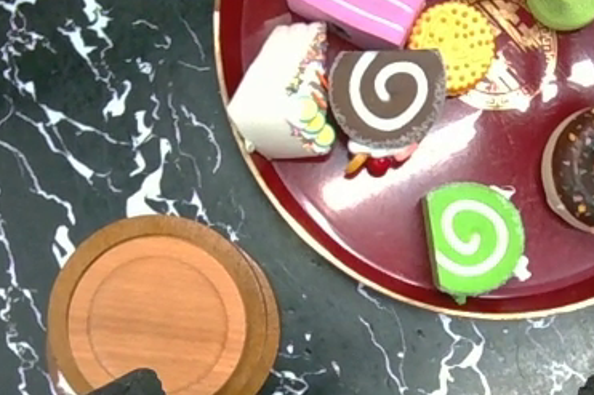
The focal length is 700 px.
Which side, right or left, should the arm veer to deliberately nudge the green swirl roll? Right.
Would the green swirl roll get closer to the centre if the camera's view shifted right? Yes.
